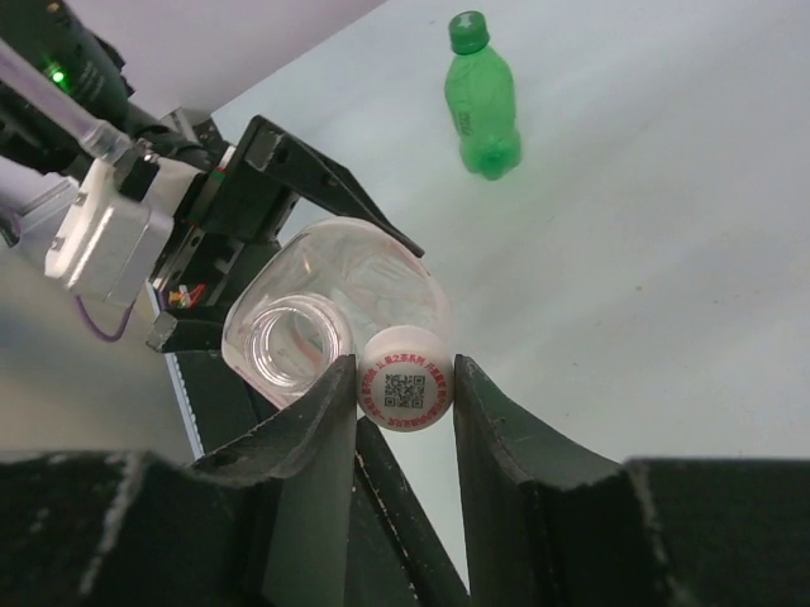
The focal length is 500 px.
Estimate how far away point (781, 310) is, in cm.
37.1
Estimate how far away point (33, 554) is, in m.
0.030
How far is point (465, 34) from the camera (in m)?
0.384
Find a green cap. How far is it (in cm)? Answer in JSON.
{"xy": [468, 25], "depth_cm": 38.0}
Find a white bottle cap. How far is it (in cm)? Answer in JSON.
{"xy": [398, 376], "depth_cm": 12.1}
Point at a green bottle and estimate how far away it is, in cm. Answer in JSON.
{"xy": [479, 85], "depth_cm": 41.3}
